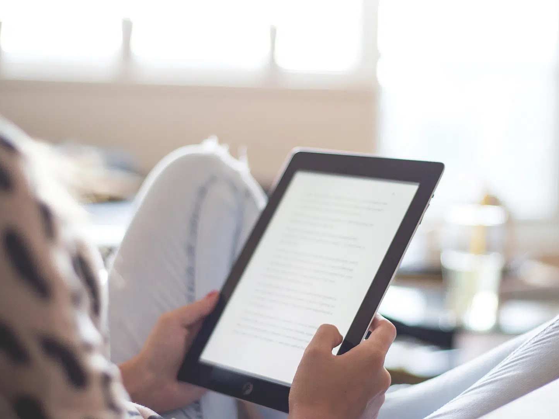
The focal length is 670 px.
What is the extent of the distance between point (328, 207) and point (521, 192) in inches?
125

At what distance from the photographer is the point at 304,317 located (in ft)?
2.47

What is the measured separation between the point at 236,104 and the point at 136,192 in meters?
0.85

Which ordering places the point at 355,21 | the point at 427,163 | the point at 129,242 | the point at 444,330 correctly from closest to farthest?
1. the point at 427,163
2. the point at 129,242
3. the point at 444,330
4. the point at 355,21

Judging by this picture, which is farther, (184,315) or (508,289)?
(508,289)

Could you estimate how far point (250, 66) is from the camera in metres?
3.10

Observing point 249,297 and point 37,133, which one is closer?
point 249,297

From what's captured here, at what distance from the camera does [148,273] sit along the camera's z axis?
0.93 metres

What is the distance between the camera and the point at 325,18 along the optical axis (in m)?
3.24

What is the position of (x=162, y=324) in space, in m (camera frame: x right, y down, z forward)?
(-0.14, 0.14, 0.82)

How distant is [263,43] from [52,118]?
1.03 metres

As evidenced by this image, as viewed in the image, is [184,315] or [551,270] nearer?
[184,315]

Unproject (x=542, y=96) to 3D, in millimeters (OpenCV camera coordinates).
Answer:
(1447, -622, 3727)

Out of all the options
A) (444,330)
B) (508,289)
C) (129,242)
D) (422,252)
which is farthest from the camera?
(422,252)

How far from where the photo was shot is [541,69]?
3.70m

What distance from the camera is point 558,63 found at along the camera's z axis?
371cm

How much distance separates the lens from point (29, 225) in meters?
0.39

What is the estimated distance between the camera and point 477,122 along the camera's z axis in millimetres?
3643

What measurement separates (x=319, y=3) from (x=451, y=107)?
0.94 metres

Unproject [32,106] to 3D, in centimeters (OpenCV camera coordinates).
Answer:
(-102, -43, 271)

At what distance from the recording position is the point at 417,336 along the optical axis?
1393 mm

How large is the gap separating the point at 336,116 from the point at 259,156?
0.44 meters

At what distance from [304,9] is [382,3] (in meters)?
0.43
